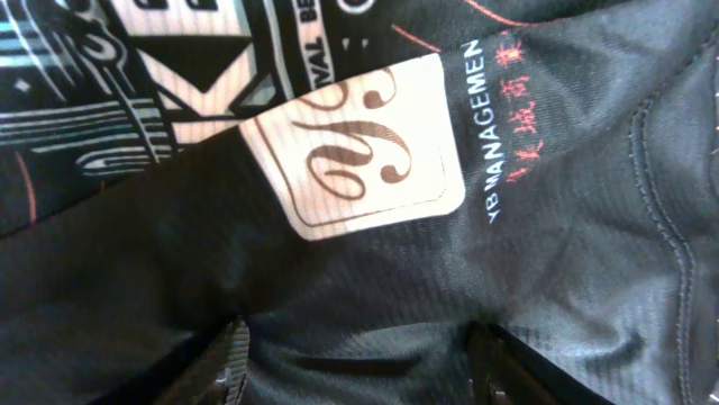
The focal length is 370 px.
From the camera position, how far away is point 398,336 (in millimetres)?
91

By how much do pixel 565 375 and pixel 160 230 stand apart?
8.4 cm

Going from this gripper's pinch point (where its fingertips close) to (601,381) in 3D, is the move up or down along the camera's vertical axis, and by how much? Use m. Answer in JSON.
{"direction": "down", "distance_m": 0.019}

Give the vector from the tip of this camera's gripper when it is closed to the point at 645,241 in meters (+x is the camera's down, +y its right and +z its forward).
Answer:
(-0.023, 0.083, 0.008)

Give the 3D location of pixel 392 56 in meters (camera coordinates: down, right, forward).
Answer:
(-0.030, 0.006, 0.074)

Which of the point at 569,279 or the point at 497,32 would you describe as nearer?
the point at 497,32

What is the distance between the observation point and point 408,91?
0.249 feet

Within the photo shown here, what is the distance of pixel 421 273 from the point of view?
3.38 inches

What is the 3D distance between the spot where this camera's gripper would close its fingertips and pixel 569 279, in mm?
61

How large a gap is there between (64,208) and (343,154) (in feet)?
0.195

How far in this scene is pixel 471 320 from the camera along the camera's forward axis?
3.64 inches

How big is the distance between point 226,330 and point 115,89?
0.180 ft

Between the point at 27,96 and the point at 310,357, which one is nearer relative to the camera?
the point at 27,96

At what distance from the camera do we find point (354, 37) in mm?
72

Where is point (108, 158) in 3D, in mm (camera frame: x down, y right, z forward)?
(-9, -51, 73)

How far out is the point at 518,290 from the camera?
95 millimetres

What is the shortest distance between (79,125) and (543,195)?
10.7cm

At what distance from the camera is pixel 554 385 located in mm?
61

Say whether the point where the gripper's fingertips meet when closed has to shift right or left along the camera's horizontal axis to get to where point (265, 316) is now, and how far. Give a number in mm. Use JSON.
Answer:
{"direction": "left", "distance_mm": 22}

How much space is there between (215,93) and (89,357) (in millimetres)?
68

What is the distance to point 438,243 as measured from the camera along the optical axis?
0.086 meters

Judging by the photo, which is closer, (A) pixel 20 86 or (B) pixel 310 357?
(A) pixel 20 86

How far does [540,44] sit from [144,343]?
114 mm

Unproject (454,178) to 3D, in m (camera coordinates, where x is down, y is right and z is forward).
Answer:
(-0.006, 0.021, 0.083)

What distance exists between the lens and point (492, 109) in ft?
0.259
